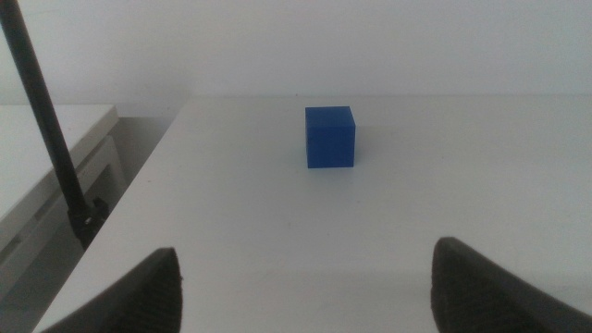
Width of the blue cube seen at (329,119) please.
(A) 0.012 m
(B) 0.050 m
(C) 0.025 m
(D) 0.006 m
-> B
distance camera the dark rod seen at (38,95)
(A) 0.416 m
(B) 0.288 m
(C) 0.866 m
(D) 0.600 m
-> A
